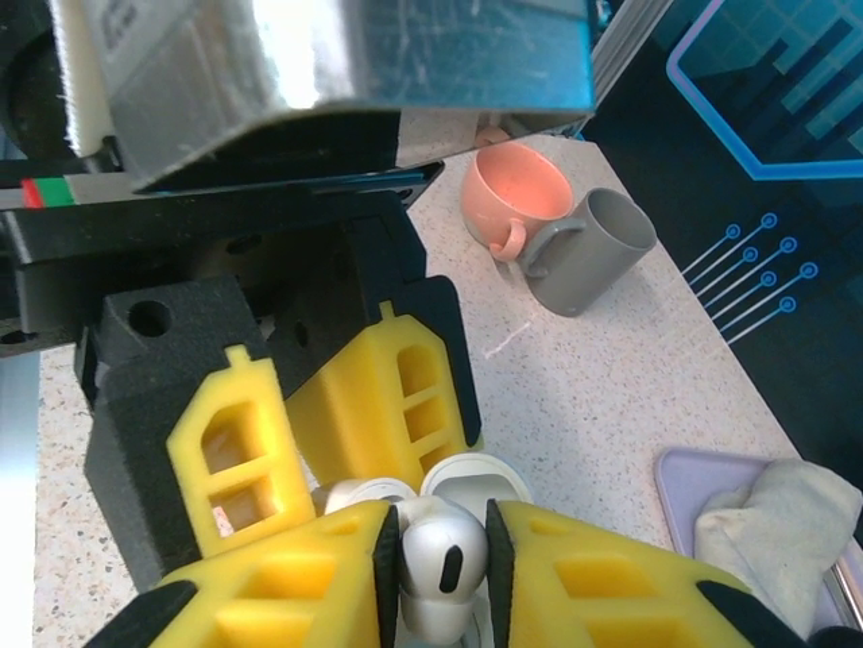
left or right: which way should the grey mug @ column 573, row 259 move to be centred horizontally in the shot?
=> Left.
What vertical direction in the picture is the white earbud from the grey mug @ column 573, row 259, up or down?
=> Down.
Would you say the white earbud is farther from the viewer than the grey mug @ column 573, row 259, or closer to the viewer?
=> Closer.
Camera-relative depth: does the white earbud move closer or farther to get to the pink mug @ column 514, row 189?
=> Farther.
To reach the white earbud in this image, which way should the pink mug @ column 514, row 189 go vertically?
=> Down.
